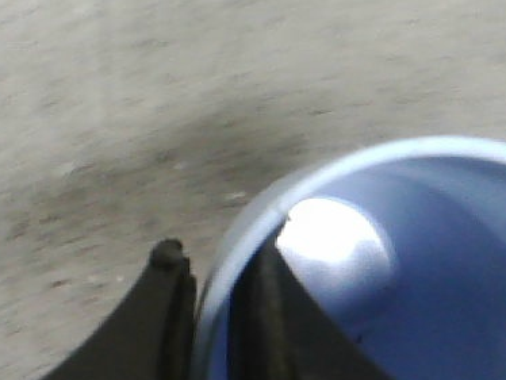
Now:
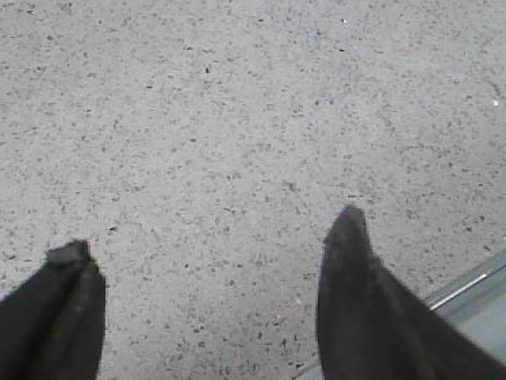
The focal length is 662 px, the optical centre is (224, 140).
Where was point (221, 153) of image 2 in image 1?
out of view
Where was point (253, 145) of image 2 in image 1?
out of view
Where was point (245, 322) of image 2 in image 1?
out of view
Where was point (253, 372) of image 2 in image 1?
out of view
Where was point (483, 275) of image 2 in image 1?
out of view
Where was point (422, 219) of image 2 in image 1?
out of view
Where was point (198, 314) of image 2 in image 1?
out of view
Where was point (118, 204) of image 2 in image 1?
out of view
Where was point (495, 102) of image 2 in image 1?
out of view
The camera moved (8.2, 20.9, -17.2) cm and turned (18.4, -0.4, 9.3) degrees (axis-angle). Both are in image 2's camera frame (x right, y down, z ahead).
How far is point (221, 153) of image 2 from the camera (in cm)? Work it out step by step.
Same point in image 1: out of view, so can't triangulate
Depth ≈ 33.8 cm
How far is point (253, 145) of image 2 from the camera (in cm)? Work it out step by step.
Same point in image 1: out of view, so can't triangulate
Depth ≈ 34.1 cm
